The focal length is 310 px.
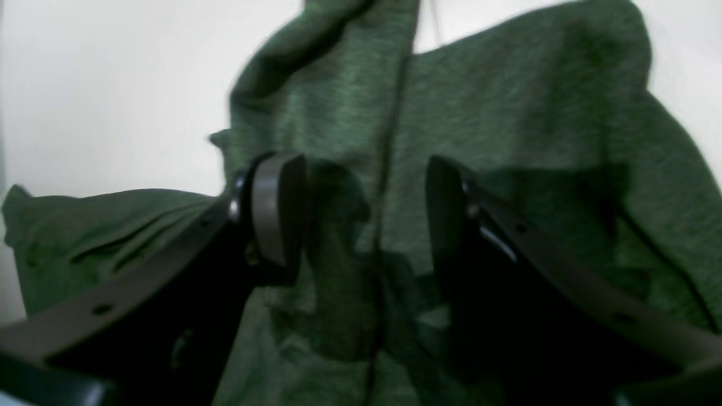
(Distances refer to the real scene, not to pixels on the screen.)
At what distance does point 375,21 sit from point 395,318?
4.64 inches

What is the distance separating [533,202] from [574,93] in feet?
0.11

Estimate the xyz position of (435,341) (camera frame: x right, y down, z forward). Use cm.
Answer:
(2.8, 5.3, 11.7)

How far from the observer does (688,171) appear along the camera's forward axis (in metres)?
0.09

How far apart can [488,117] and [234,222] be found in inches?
3.39

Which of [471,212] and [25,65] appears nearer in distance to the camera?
[471,212]

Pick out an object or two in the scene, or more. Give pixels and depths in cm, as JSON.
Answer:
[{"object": "t-shirt", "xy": [507, 129], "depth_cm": 9.7}]

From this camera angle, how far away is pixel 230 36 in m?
0.16

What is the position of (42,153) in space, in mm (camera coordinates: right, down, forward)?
(-278, -44, 264)

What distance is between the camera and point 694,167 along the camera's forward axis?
8.6cm

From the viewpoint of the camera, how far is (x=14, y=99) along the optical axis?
0.891 feet

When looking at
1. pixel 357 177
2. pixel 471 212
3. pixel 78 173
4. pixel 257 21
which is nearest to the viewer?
pixel 471 212

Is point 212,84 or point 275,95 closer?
point 275,95

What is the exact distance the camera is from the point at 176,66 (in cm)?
17.8

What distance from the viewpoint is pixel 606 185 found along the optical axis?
0.298ft

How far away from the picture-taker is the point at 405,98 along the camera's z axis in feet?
0.37

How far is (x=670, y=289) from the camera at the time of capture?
0.287 ft
